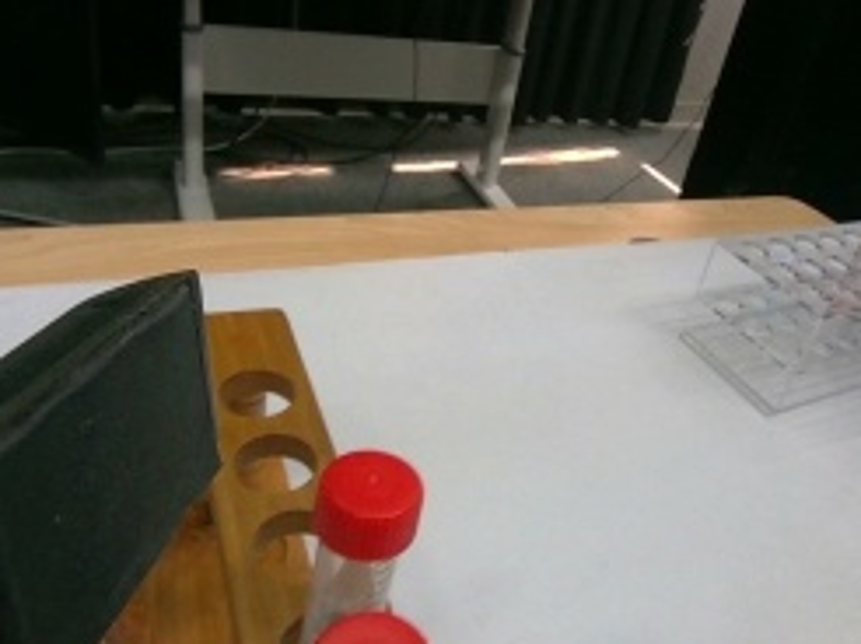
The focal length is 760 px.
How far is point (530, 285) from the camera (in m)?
0.49
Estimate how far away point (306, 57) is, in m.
1.73
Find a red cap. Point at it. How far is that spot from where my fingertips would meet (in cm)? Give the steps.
Where the fingertips would meet: pixel (575, 324), depth ≈ 11.4 cm
Red cap: pixel (369, 505), depth ≈ 14.3 cm
Ahead = object depth - fingertip depth = 14.3 - 11.4 = 2.9 cm
Right of the fingertips ≈ -3.6 cm
Down from the fingertips ≈ 3.6 cm
Straight-line distance = √(ahead² + right² + down²) = √(2.9² + (-3.6)² + 3.6²) = 5.9 cm
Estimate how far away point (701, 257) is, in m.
0.58
